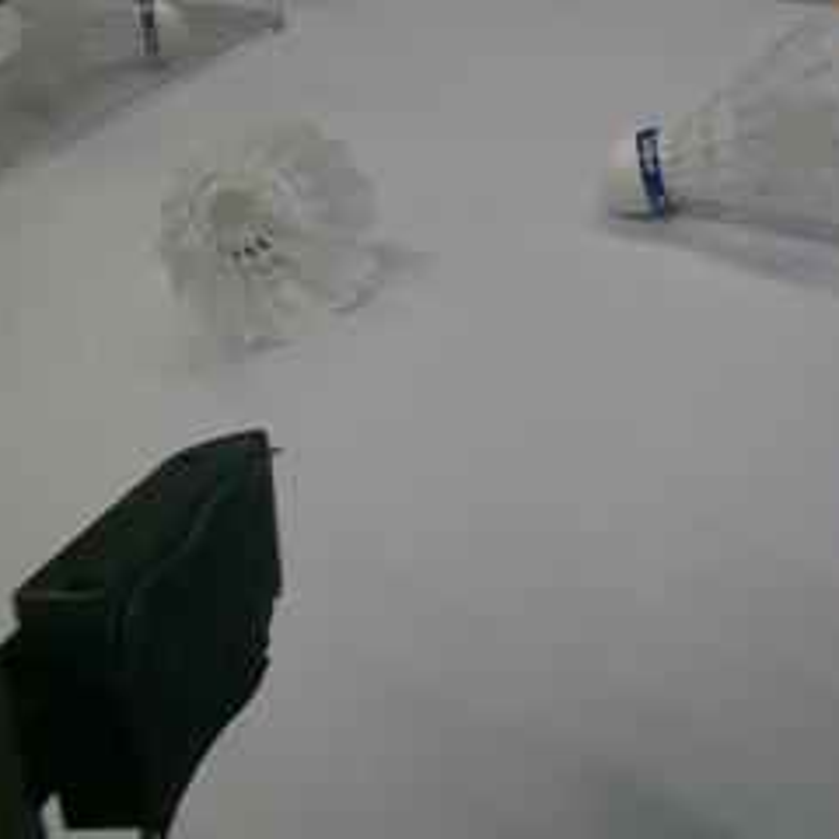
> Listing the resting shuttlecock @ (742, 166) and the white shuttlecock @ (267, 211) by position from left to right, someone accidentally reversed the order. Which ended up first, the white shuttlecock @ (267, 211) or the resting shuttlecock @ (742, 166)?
the resting shuttlecock
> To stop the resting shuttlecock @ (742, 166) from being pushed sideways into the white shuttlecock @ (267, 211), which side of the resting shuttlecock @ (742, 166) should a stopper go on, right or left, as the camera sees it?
left
